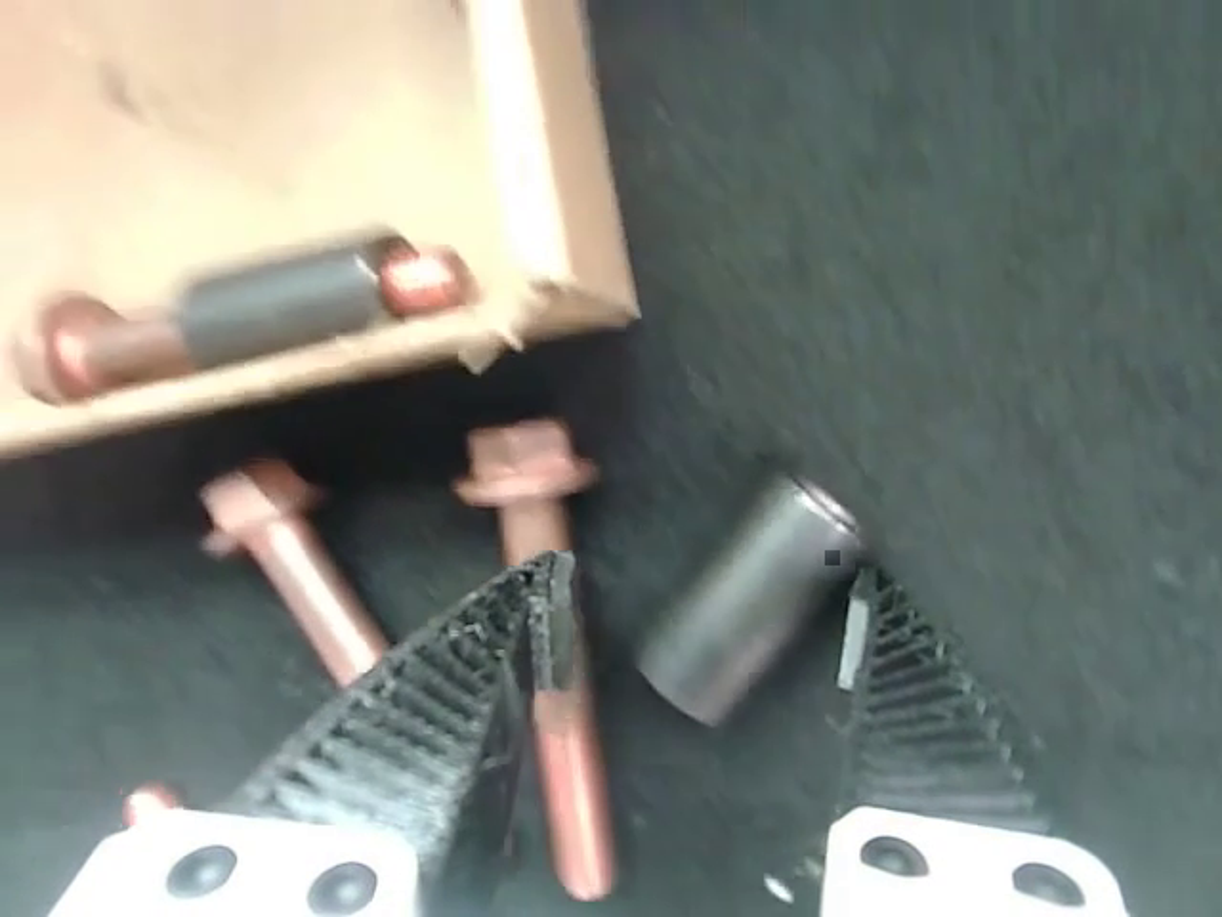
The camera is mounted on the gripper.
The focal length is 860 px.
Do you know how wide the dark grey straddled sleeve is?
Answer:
About 0.016 m
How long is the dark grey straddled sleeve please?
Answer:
About 0.038 m
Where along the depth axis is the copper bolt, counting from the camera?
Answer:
About 0.131 m
